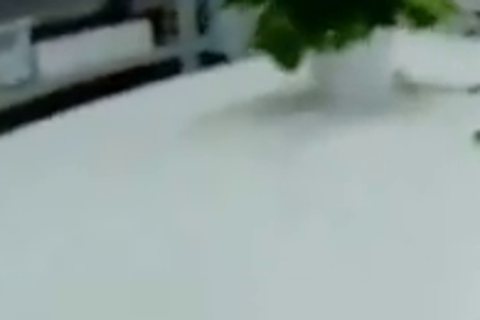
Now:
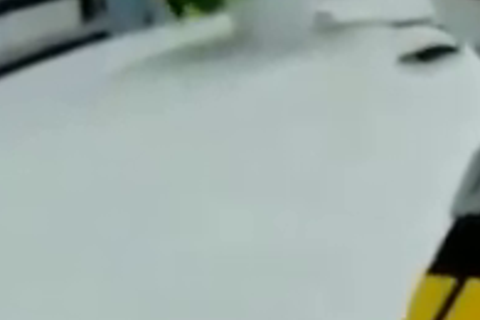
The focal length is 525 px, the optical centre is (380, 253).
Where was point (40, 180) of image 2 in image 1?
[135, 243]
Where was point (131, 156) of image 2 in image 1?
[225, 228]
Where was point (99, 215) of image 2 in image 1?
[201, 293]
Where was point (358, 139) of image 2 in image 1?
[440, 230]
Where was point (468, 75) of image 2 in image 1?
out of view
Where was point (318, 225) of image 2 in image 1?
out of view
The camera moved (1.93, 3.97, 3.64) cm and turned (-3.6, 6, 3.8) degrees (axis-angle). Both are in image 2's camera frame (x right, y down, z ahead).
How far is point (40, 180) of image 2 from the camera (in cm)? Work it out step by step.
Match in image 1: (135, 243)
Lens distortion: too large to triangulate
Depth by eye ~ 35.2 cm
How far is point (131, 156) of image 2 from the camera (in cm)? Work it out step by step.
Match in image 1: (225, 228)
Lens distortion: too large to triangulate
Depth by eye ~ 38.1 cm
